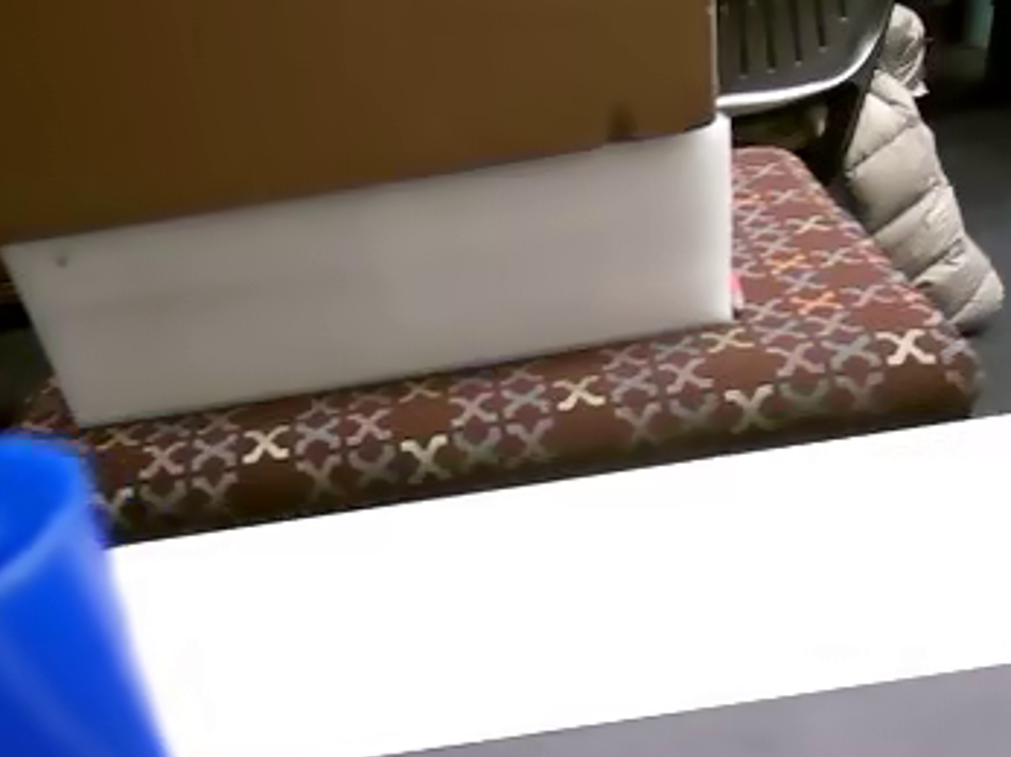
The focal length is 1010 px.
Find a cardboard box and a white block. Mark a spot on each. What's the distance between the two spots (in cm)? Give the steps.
Cardboard box: pixel (126, 10), depth ≈ 47.8 cm
White block: pixel (502, 263), depth ≈ 56.2 cm
Offset across the image ≈ 20.3 cm
Depth offset = 56.2 − 47.8 = 8.4 cm
Total distance = √(offset across the image² + depth offset²) = √(20.3² + 8.4²) = 22.0 cm
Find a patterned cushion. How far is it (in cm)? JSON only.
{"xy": [837, 350], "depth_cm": 55.5}
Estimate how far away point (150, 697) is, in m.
0.061
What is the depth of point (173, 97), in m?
0.501
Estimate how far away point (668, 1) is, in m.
0.484
